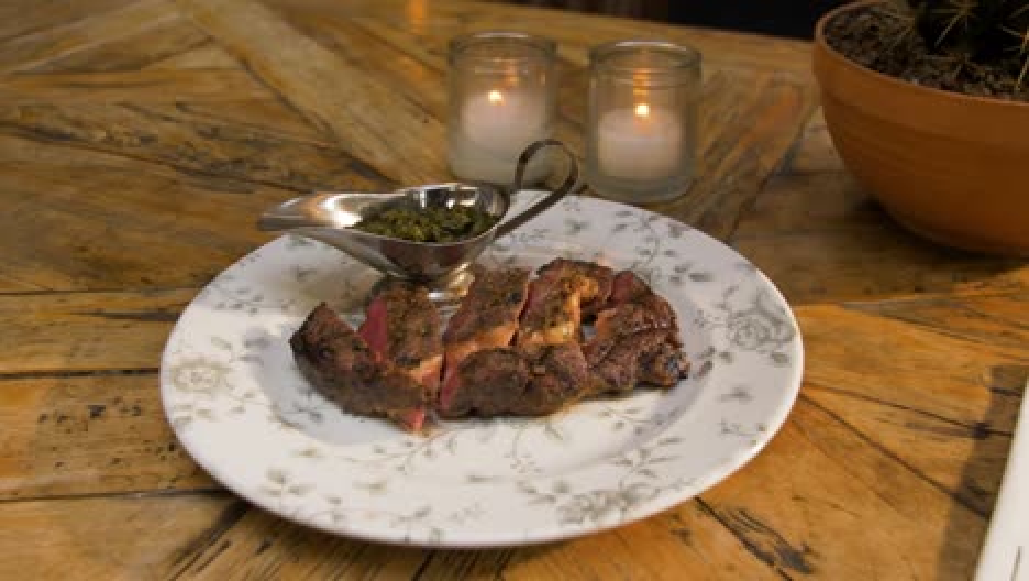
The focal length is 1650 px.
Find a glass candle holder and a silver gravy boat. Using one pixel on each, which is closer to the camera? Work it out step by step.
Glass candle holder: at (643, 119), depth ≈ 85.6 cm
Silver gravy boat: at (416, 254), depth ≈ 74.0 cm
Comparison: 74.0 < 85.6
Closer to the camera: silver gravy boat
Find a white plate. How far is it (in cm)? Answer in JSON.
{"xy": [482, 456], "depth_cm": 63.9}
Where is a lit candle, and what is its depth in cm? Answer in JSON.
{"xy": [498, 135], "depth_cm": 88.1}
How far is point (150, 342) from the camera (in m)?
0.725
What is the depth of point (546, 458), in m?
0.639
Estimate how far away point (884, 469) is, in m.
0.644
